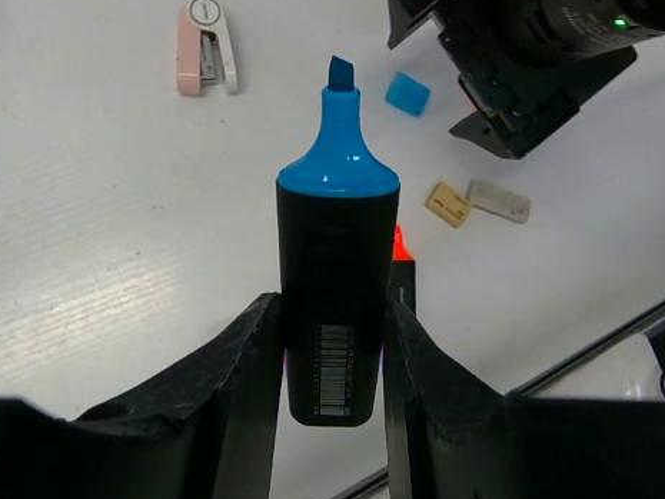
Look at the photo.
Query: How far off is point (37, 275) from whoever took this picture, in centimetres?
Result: Approximately 37 centimetres.
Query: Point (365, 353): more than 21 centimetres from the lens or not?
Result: No.
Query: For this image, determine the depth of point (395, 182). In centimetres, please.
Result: Approximately 12 centimetres.
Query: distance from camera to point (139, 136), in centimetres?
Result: Approximately 40 centimetres.
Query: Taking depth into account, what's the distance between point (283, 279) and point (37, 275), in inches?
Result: Approximately 12 inches.
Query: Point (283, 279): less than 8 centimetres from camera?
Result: No.
